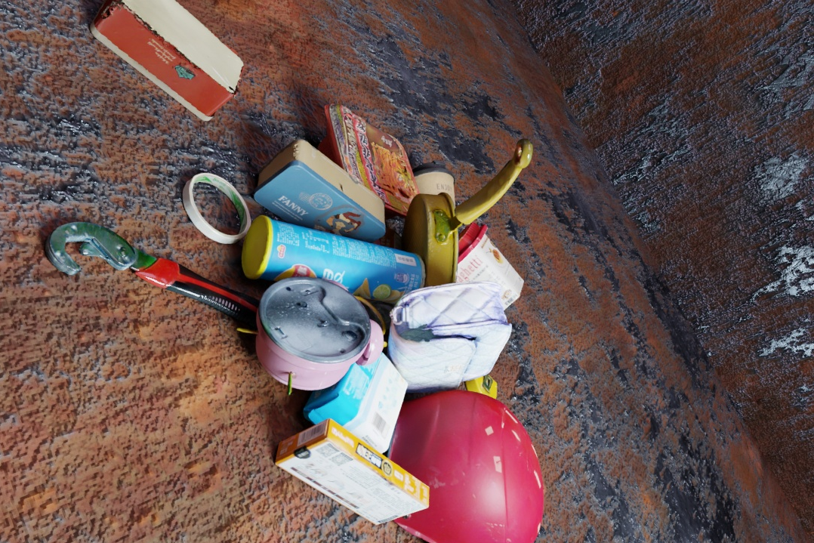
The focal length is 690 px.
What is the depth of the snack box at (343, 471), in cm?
70.3
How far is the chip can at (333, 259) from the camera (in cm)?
81.2
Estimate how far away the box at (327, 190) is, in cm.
88.9
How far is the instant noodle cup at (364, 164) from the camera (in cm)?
103.3
